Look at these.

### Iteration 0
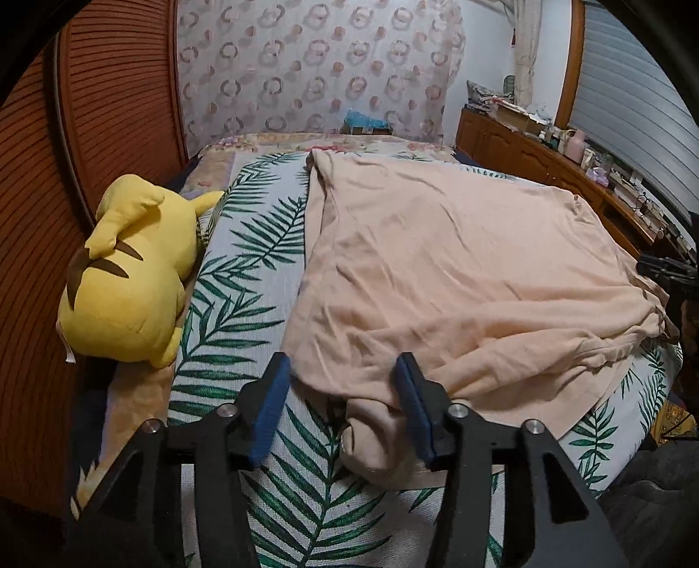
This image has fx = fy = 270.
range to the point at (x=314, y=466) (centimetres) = 10.6
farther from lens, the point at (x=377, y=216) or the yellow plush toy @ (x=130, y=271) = yellow plush toy @ (x=130, y=271)
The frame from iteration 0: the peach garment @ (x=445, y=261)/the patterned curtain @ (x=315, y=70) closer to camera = peach garment
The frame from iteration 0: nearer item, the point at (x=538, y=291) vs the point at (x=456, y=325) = point at (x=456, y=325)

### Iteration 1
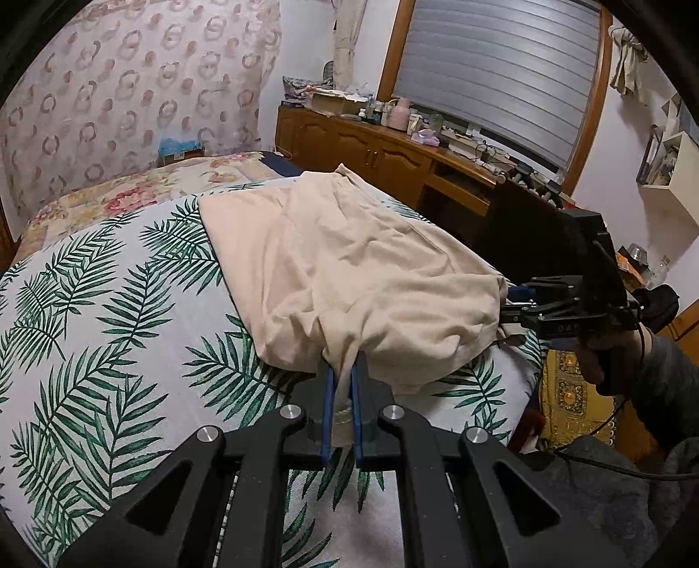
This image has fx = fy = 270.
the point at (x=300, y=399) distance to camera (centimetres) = 9.3
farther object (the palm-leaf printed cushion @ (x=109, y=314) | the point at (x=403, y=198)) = point at (x=403, y=198)
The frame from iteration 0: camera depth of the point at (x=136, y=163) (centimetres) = 60.5
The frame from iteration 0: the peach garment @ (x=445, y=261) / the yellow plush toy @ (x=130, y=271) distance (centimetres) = 43.1
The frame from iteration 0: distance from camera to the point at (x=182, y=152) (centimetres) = 95.0
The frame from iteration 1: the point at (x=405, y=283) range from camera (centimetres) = 21.6
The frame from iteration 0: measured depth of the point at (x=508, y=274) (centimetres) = 19.1
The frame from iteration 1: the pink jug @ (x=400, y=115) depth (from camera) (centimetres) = 148.4
